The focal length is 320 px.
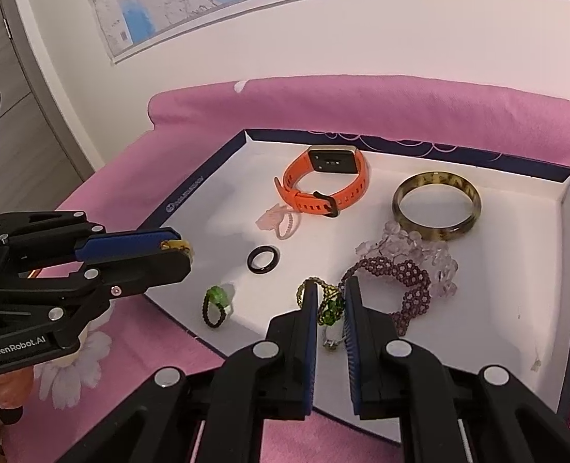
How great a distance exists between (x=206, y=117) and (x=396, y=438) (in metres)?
0.471

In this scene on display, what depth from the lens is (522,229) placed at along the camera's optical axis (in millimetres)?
161

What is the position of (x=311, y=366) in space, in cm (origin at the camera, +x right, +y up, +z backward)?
(0.6, -3.6, -8.0)

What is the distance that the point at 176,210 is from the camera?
0.885ft

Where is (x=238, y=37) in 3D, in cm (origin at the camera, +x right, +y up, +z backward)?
(-6.9, 25.1, -35.7)

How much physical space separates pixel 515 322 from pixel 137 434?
0.171m

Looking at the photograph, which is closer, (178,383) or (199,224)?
(178,383)

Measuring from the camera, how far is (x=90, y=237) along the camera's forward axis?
0.487 feet

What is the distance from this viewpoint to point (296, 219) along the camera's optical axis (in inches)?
9.29

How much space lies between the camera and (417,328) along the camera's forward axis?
0.151 m

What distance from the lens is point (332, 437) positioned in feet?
0.419

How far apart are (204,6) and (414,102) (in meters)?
0.314

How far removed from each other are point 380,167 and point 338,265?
9.3 cm

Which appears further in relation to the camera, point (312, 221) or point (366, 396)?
point (312, 221)

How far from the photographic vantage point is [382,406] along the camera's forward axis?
0.066 m

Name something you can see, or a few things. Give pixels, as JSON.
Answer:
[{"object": "green-gold beaded ring", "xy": [330, 309]}, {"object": "purple bracelet", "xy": [407, 280]}]

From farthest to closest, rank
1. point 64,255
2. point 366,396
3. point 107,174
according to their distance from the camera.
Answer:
1. point 107,174
2. point 64,255
3. point 366,396

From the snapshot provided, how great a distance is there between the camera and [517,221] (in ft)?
0.545
